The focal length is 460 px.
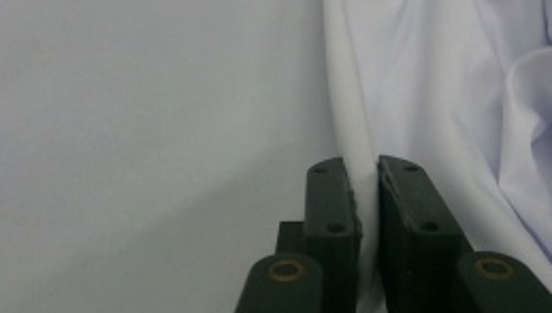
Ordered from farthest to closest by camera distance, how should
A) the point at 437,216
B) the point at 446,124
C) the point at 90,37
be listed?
the point at 90,37 → the point at 446,124 → the point at 437,216

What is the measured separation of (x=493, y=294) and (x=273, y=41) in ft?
0.309

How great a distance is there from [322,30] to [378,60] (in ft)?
0.077

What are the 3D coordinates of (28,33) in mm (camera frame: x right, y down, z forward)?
(-62, -31, 124)

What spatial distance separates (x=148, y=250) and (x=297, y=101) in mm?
54

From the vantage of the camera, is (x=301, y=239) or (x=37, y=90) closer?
(x=301, y=239)

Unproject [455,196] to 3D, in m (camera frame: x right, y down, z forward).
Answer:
(0.041, 0.009, 0.102)

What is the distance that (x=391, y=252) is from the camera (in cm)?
8.1

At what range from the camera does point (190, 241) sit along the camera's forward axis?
111 mm

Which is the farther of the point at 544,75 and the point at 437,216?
the point at 544,75

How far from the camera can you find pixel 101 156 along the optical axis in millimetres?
116

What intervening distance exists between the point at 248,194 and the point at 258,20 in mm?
52

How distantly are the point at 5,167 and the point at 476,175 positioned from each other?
0.356 feet

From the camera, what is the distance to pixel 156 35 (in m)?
0.129

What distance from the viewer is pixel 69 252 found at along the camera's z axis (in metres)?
0.107

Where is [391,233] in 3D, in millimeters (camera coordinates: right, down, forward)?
(21, 14, 82)

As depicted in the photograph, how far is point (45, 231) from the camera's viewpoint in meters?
0.108

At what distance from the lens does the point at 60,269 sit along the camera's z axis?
106 mm

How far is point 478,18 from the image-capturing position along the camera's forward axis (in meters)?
0.123

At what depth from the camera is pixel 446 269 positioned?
71 millimetres

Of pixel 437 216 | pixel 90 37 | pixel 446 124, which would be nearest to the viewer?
pixel 437 216

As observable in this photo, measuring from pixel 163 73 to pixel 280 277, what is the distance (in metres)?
0.078

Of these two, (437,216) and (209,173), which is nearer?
(437,216)
